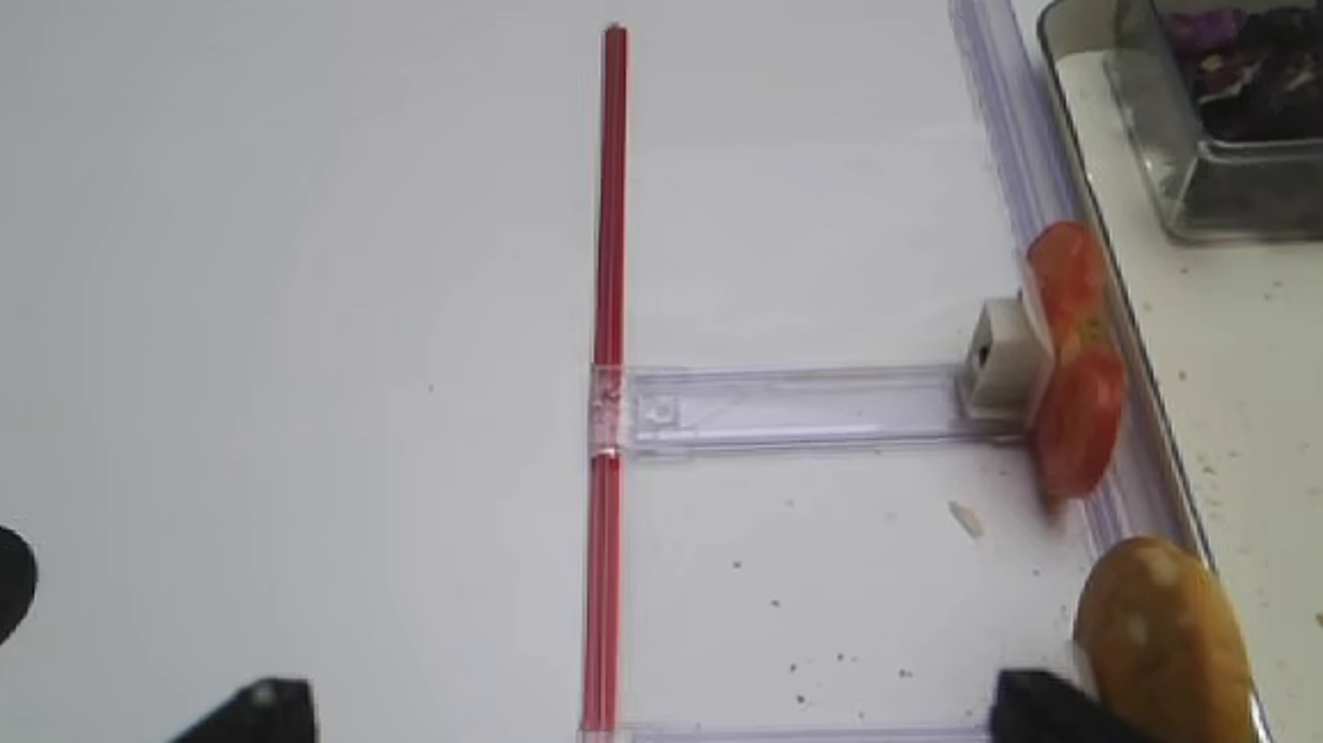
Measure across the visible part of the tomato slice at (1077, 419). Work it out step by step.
Real size ≈ 4.7 cm
Opposite edges: (1061, 498), (1091, 350)
Size in the image = sqrt((1091 - 1061)^2 + (498 - 350)^2) = 151 px
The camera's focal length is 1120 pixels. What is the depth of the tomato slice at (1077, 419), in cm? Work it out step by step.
Depth = focal length * real size / size in the image = 1120 * 4.7 / 151 = 34.9 cm
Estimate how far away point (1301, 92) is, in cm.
42.2
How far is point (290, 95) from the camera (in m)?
0.52
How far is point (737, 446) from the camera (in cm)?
39.9
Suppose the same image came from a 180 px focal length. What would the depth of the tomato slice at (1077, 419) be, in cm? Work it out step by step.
Depth = focal length * real size / size in the image = 180 * 4.7 / 151 = 5.6 cm
